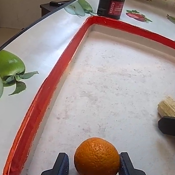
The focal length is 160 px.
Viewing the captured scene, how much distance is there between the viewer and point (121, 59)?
0.232 m

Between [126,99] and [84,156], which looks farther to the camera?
[126,99]

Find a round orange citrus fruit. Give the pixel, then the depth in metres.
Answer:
(97,160), 0.098 metres

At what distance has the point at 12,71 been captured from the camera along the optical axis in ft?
0.585

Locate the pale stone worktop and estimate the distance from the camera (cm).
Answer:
(126, 81), 20.1 cm

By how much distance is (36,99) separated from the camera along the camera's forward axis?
0.126 meters

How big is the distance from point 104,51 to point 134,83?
2.82 inches

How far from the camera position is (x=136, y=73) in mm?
215

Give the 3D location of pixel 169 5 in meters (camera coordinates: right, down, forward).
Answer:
(0.324, -0.349, 0.524)

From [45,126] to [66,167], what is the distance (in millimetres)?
51

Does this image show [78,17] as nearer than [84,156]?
No

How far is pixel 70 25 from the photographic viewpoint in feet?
0.916

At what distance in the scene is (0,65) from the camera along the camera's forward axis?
172 millimetres

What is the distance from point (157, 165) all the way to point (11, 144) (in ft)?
0.461

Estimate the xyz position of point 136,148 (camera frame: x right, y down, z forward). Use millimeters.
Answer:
(47, 58, 139)

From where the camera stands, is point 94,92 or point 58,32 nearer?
point 94,92

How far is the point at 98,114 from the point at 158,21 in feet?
1.291

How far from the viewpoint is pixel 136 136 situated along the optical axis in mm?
149

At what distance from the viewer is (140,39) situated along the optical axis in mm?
274
